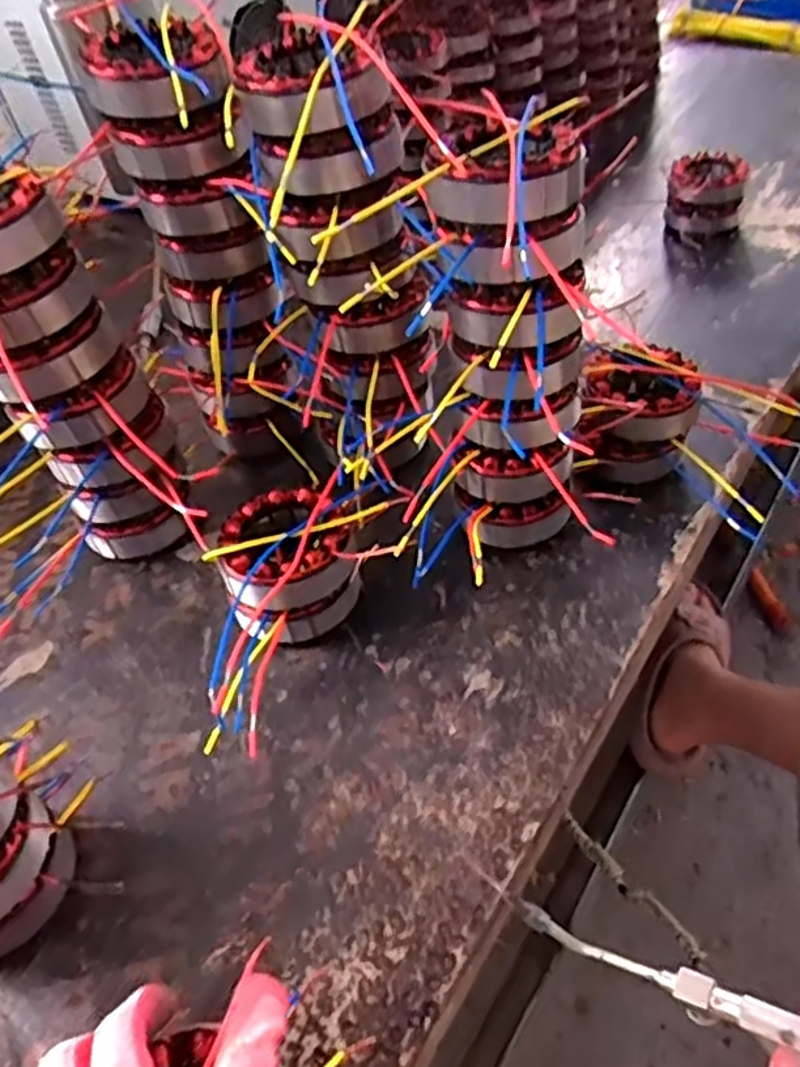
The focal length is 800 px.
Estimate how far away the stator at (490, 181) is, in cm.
43.7
